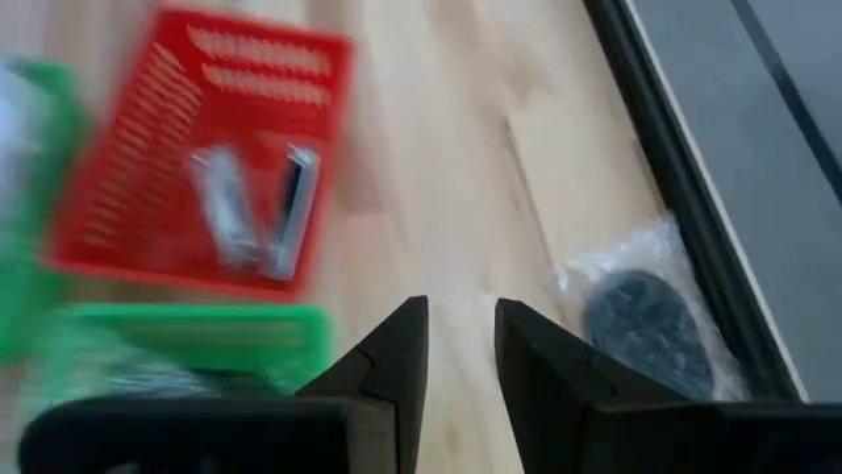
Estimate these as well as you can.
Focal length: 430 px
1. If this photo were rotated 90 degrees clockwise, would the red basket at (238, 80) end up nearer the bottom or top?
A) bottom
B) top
B
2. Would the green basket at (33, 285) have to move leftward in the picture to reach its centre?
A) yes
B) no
B
